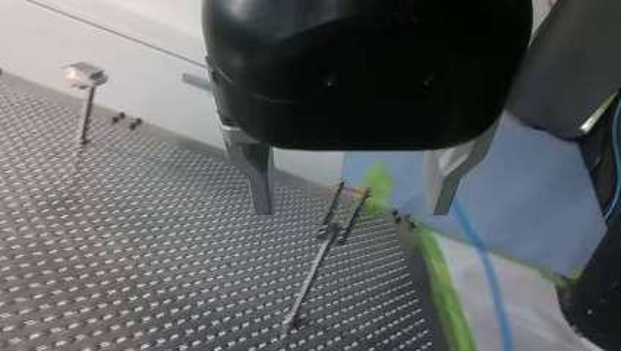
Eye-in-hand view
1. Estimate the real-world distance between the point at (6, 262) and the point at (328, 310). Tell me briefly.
The distance is about 32.3 centimeters.
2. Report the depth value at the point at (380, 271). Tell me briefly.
Its depth is about 63.7 centimeters.
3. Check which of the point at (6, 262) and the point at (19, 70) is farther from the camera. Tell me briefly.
It's the point at (19, 70).
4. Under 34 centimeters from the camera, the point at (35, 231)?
no
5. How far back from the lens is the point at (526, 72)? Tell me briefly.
It's roughly 133.9 centimeters from the lens.
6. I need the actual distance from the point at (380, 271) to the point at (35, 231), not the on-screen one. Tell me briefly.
roughly 42.5 centimeters
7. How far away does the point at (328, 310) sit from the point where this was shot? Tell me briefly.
Close to 51.3 centimeters.
